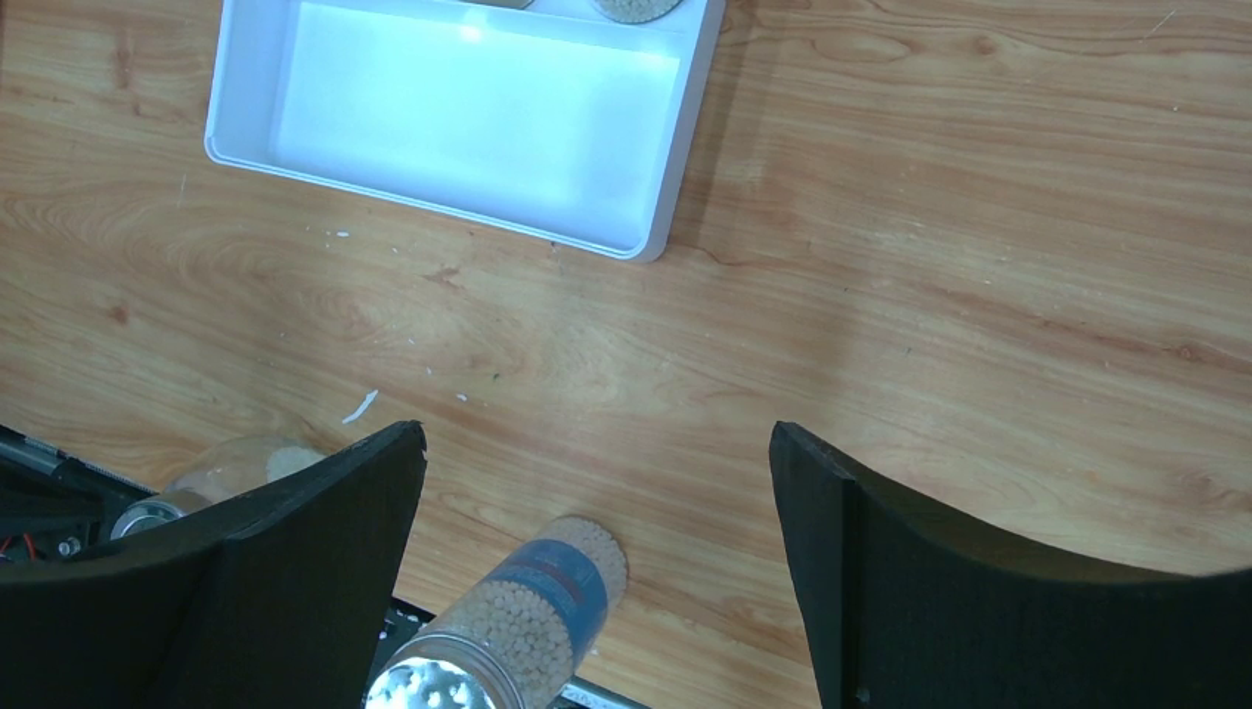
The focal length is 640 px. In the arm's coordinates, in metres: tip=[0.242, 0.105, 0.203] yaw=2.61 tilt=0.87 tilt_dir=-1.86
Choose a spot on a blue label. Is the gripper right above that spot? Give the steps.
Blue label: pixel (564, 578)
Going straight down, the gripper lands at: (709, 377)
Error right in the image ≈ -0.055 m
Error up in the image ≈ -0.087 m
Image right, in the arm's axes = (cos(yaw), sin(yaw)) = (cos(2.61), sin(2.61)) = (-0.862, 0.507)
Image up, in the arm's axes = (-sin(yaw), cos(yaw)) = (-0.507, -0.862)
Move = error right × image right + error up × image up = -0.055 × (-0.862, 0.507) + (-0.087) × (-0.507, -0.862) = (0.092, 0.047) m
Goal = tip + move = (0.242, 0.105) + (0.092, 0.047) = (0.334, 0.152) m
Length of the move = √(0.092² + 0.047²) = 0.103 m
Lined up (within 0.02 m)? 0.103 ≥ 0.02, so no
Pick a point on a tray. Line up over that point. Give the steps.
Tray: pixel (443, 126)
Going straight down, the gripper lands at: (709, 377)
Error right in the image ≈ -0.151 m
Error up in the image ≈ 0.140 m
Image right, in the arm's axes = (cos(yaw), sin(yaw)) = (cos(2.61), sin(2.61)) = (-0.862, 0.507)
Image up, in the arm's axes = (-sin(yaw), cos(yaw)) = (-0.507, -0.862)
Move = error right × image right + error up × image up = -0.151 × (-0.862, 0.507) + 0.140 × (-0.507, -0.862) = (0.059, -0.197) m
Goal = tip + move = (0.242, 0.105) + (0.059, -0.197) = (0.301, -0.092) m
Length of the move = √(0.059² + (-0.197)²) = 0.206 m
Lined up before moving (within 0.02 m)? 0.206 ≥ 0.02, so no
